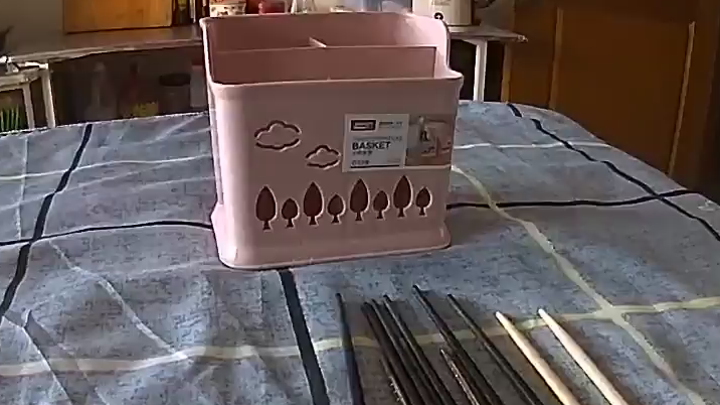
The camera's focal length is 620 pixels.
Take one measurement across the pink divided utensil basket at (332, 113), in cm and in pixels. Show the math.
Real span ≈ 14.4 cm
Opposite edges: (212, 143), (453, 131)
Span in pixels = sqrt((453 - 212)^2 + (143 - 131)^2) = 241 px
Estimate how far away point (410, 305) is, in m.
0.330
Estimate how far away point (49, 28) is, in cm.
157.5
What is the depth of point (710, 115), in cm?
164.7
